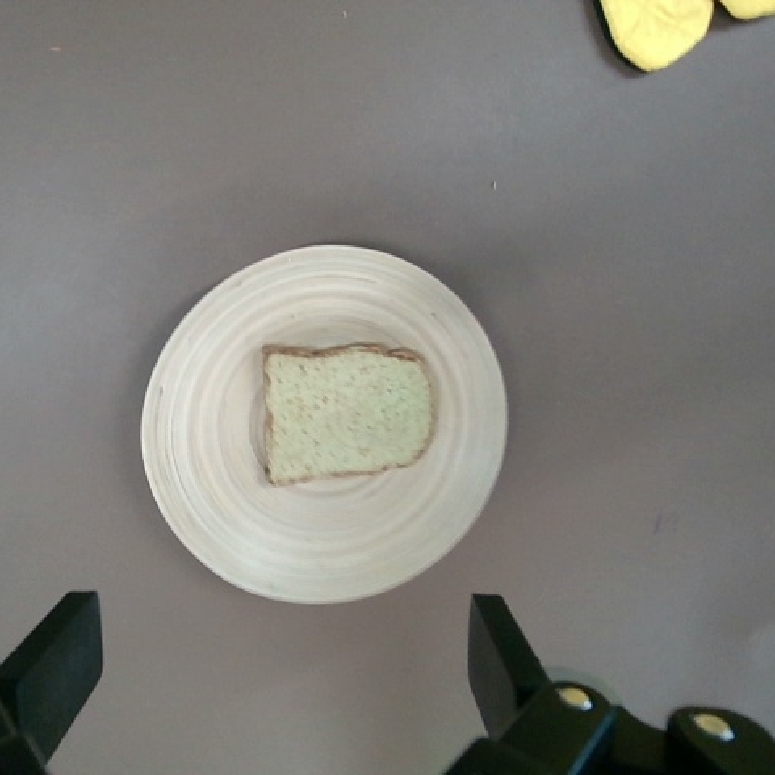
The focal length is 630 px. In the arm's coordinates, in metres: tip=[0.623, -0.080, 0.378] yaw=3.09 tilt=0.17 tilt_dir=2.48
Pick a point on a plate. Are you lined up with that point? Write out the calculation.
Plate: at (336, 540)
Going straight down, the gripper lands at: (251, 389)
Offset right in the picture ≈ 0.070 m
Offset up in the picture ≈ -0.139 m
Picture right, in the arm's axes = (cos(yaw), sin(yaw)) = (cos(3.09), sin(3.09)) = (-0.999, 0.052)
Picture up, in the arm's axes = (-sin(yaw), cos(yaw)) = (-0.052, -0.999)
Move = offset right × picture right + offset up × picture up = 0.070 × (-0.999, 0.052) + (-0.139) × (-0.052, -0.999) = (-0.063, 0.143) m
New position = tip + move = (0.623, -0.080) + (-0.063, 0.143) = (0.560, 0.063) m
Distance to move = √((-0.063)² + 0.143²) = 0.156 m
Lined up (within 0.02 m)? 0.156 ≥ 0.02, so no
